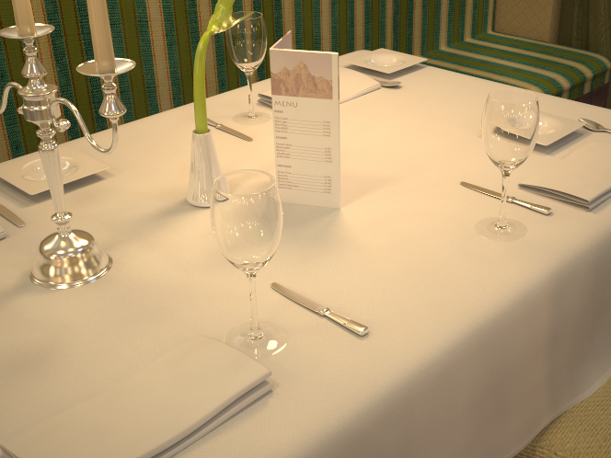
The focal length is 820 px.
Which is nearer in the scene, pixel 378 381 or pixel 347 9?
pixel 378 381

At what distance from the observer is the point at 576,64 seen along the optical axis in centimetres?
345

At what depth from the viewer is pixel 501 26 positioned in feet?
12.9

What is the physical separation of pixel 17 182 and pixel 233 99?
1.96 feet

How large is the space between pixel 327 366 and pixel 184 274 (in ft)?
1.02

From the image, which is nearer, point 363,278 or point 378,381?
point 378,381

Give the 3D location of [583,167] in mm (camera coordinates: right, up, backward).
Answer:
(512, 112, -1478)

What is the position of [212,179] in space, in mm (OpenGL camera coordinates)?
(-160, 85, -1408)

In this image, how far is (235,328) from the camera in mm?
1099

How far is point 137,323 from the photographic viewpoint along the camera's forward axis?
1120mm

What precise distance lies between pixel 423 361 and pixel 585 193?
53 centimetres

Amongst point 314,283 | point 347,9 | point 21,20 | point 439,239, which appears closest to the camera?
point 21,20

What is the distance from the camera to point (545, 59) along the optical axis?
3512mm

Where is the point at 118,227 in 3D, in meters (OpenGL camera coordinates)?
(-0.31, 0.00, -1.37)

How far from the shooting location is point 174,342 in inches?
42.5

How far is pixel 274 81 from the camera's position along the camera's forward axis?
133cm

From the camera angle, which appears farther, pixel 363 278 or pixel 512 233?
pixel 512 233

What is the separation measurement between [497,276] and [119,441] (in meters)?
0.59

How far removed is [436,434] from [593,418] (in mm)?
380

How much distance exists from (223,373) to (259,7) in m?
2.11

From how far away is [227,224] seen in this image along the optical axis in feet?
3.13

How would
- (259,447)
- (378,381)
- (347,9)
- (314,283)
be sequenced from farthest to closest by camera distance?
(347,9)
(314,283)
(378,381)
(259,447)

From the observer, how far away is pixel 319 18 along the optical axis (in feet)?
10.1
